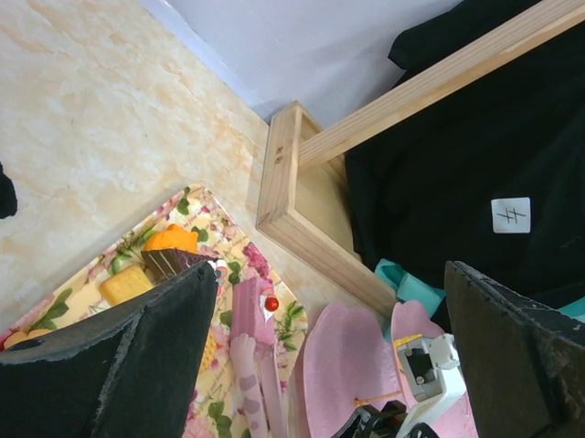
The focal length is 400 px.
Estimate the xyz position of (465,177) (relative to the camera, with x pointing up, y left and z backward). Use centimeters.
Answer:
(6.2, -26.0, -57.0)

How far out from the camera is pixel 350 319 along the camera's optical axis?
557mm

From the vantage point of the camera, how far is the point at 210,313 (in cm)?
14.7

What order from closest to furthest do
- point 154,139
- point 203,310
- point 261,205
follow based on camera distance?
1. point 203,310
2. point 154,139
3. point 261,205

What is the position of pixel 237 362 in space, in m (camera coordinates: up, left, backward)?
(-0.135, 0.051, -0.375)

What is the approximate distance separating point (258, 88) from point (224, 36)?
88 millimetres

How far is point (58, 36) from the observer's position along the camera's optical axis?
384 millimetres

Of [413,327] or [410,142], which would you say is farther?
[410,142]

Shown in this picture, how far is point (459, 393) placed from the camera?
0.866 feet

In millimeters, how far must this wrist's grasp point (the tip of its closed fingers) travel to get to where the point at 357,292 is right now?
473

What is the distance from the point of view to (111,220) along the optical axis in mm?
348

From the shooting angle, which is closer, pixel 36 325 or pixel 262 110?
pixel 36 325

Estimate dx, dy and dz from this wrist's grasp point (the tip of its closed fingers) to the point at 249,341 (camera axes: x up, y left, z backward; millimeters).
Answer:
(-94, 52, -219)

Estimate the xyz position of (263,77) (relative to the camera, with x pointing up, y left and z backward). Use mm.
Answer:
(217, 43, -609)

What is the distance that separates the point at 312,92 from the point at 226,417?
0.477 m

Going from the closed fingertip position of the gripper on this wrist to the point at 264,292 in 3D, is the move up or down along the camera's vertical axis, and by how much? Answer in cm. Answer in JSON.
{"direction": "down", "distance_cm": 5.4}

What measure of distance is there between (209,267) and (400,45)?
0.488 m

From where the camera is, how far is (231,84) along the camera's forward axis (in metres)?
0.595

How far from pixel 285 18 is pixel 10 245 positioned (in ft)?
1.423

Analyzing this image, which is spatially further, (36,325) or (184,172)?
(184,172)

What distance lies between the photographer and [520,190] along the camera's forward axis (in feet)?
1.677

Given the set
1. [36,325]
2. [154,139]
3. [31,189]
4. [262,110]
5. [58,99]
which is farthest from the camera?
[262,110]

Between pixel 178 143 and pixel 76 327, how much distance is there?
15.03 inches

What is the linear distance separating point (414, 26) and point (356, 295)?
40.3 cm

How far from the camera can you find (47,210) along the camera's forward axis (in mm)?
310

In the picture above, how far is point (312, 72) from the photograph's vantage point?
0.606 m

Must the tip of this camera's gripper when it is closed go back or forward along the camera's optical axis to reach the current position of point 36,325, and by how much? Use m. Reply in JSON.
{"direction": "forward", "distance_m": 0.121}
